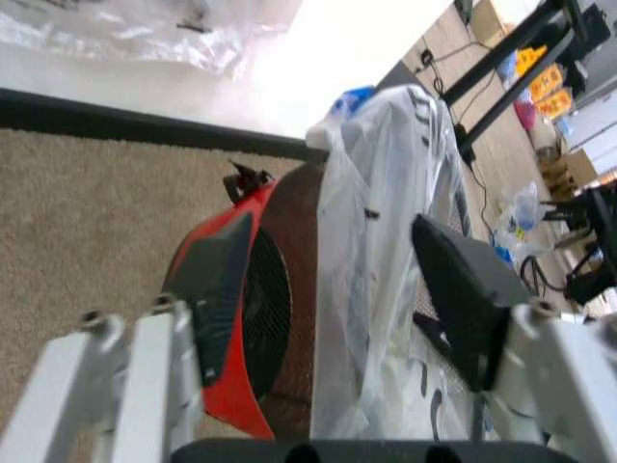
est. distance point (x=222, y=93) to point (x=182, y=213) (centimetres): 16.4
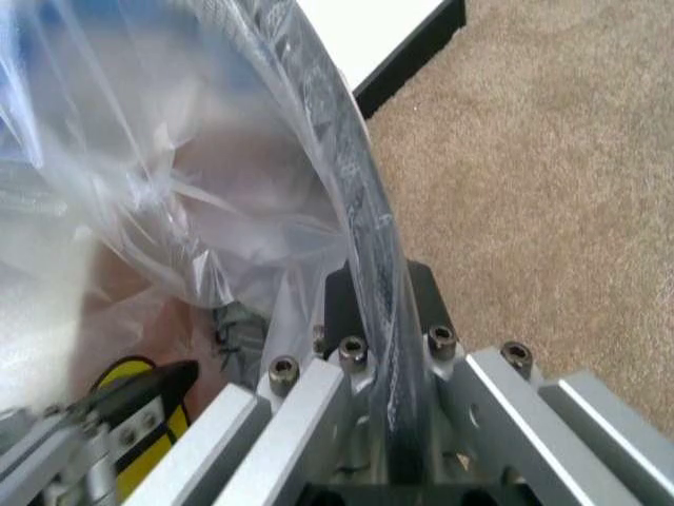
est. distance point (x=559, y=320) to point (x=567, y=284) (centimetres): 3.2
